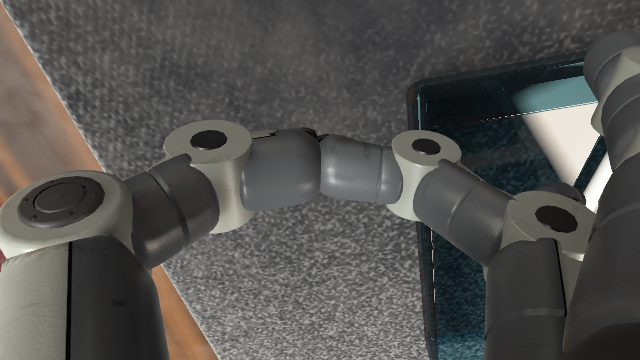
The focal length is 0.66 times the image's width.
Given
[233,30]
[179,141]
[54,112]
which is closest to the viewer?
[179,141]

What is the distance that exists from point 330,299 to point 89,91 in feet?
0.888

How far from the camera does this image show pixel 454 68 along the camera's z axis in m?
0.273

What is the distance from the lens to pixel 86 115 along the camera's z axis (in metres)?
0.292

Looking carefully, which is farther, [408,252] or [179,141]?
[408,252]

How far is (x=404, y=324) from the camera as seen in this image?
43.8cm

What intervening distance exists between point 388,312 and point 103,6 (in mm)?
350

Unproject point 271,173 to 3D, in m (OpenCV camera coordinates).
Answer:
(-0.014, -0.002, 0.125)

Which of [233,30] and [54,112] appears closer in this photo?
[233,30]

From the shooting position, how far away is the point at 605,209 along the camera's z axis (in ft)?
0.243

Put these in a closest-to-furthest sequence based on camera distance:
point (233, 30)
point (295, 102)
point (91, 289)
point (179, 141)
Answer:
point (91, 289) → point (179, 141) → point (233, 30) → point (295, 102)

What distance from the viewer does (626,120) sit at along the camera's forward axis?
0.319ft

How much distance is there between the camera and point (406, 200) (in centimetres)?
13.2

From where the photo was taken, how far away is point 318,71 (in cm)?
27.4

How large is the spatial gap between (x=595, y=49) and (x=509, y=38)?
136 mm

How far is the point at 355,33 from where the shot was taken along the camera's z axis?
25.9 centimetres

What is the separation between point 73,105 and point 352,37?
0.624 feet

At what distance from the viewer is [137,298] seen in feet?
0.278

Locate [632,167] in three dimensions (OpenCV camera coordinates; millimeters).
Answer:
(57, -2, 78)

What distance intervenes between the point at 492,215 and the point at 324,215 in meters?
0.242

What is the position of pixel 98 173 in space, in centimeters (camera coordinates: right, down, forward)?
(-5.6, -0.2, 10.8)

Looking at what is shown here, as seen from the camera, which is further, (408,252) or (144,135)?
(408,252)

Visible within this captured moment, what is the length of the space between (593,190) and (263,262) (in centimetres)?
26.4
